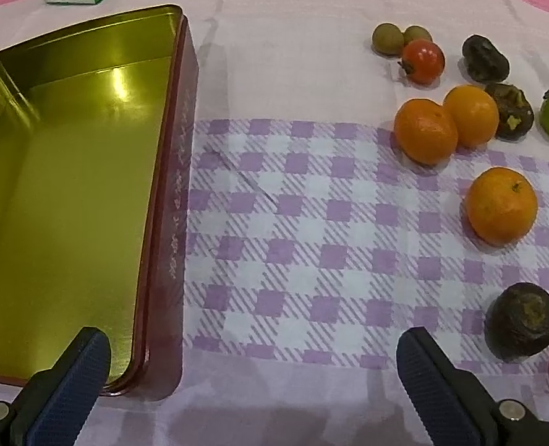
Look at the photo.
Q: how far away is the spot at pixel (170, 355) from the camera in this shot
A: 14.6 cm
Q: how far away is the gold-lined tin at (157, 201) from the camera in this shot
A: 14.8 cm
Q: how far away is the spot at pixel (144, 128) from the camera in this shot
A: 22.9 cm
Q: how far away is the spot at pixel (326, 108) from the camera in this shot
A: 23.0 cm
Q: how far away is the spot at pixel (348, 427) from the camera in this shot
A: 14.6 cm
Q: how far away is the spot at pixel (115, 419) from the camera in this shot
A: 15.1 cm
